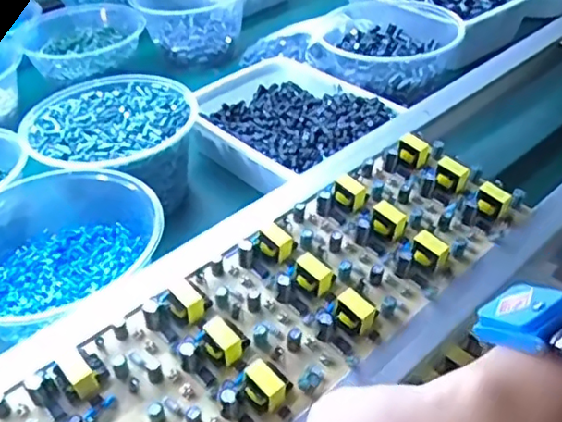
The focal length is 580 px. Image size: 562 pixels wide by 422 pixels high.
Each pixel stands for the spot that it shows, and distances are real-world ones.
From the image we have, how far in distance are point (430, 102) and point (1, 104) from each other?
448 millimetres

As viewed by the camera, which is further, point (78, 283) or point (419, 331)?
point (78, 283)

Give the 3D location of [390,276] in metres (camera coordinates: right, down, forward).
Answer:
(0.067, 0.040, 0.358)

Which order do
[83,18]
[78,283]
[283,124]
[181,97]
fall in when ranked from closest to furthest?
[78,283], [181,97], [283,124], [83,18]

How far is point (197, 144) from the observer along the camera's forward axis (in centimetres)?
59.1

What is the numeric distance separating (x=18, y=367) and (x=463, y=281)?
257 mm

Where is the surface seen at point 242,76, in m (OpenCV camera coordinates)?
(-0.041, -0.144, 0.622)

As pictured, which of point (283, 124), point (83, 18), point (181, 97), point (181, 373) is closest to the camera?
point (181, 373)

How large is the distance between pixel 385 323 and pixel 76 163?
259mm

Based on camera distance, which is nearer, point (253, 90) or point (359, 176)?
point (359, 176)

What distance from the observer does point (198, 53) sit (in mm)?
715

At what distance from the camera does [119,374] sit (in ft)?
1.015

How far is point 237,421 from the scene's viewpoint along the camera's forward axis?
0.293 m

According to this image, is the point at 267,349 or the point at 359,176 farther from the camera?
the point at 359,176

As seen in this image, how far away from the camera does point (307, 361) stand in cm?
31.9

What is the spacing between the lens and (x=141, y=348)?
32.1 cm

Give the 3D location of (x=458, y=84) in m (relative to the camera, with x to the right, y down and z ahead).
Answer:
(0.159, -0.113, 0.519)

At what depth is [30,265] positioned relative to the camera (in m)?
0.426

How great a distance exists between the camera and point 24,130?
19.05 inches

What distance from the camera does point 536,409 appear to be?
21.2 centimetres

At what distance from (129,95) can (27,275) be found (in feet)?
0.635

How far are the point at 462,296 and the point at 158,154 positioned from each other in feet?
0.831

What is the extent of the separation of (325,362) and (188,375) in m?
0.075
